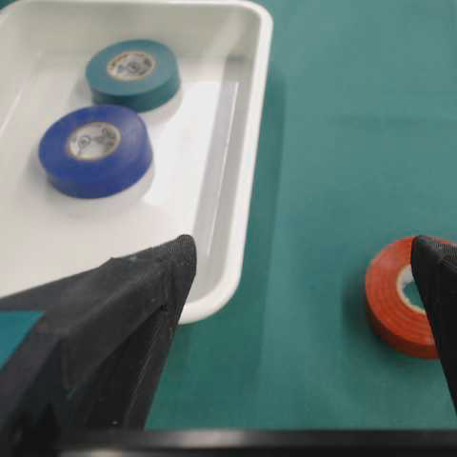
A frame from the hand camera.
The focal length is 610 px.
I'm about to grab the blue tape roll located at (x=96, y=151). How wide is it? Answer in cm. 7.3
